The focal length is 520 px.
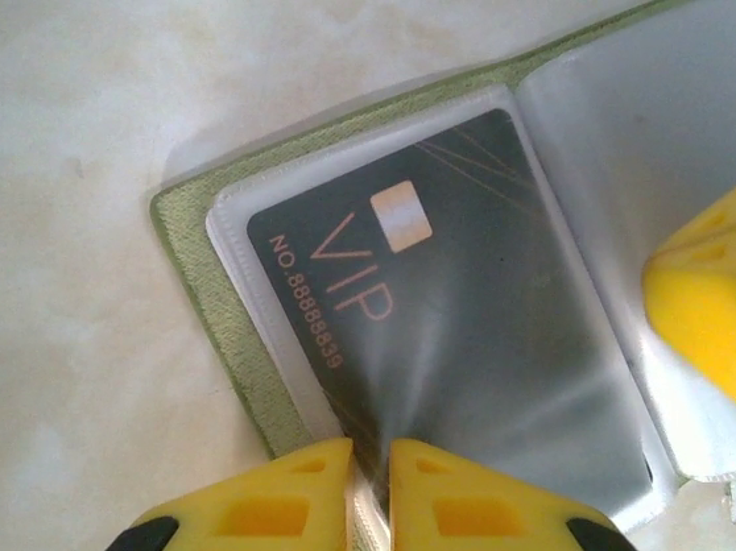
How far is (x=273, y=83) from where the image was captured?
99mm

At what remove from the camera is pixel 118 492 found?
0.284 ft

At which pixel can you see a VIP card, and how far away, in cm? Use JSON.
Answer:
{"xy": [455, 298], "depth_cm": 9.6}

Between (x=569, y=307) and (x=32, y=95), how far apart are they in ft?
0.34

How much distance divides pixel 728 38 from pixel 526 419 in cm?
10.9

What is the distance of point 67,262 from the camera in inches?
3.40

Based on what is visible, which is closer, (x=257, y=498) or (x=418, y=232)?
(x=257, y=498)

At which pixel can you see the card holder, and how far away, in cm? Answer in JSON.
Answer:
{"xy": [198, 272], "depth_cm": 9.2}

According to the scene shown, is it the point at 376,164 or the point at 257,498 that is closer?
the point at 257,498

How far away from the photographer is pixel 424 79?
4.26 inches

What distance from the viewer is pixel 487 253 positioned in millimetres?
98

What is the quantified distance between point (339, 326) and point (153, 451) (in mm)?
39

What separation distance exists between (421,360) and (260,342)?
0.096 feet

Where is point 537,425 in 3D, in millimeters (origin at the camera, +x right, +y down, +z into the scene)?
(33, 29, 100)

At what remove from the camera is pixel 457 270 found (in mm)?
96

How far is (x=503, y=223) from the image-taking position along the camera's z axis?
99 mm

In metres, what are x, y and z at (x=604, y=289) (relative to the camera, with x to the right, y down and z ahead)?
(0.049, 0.003, 0.107)

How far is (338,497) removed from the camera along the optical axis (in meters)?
0.07
